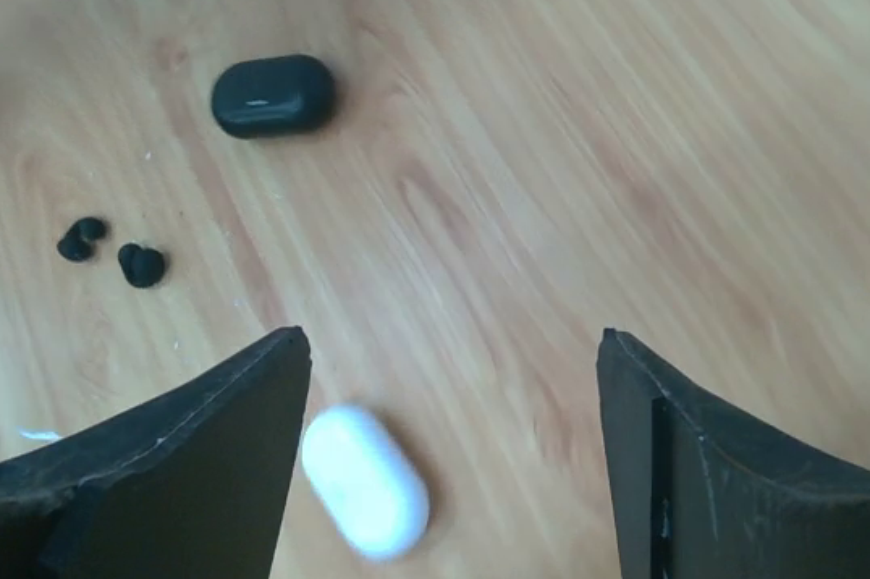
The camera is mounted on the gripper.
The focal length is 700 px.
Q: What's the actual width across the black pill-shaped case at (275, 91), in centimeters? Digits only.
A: 4
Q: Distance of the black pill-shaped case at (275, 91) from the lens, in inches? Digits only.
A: 13
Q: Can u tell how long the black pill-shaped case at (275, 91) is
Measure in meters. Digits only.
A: 0.06
